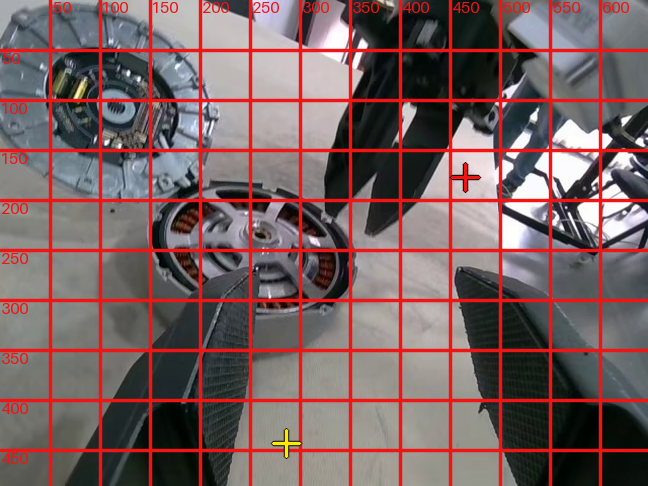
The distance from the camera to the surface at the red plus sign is 402 millimeters.
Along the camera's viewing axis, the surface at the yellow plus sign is 145 millimeters out.
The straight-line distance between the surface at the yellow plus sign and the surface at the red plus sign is 332 millimeters.
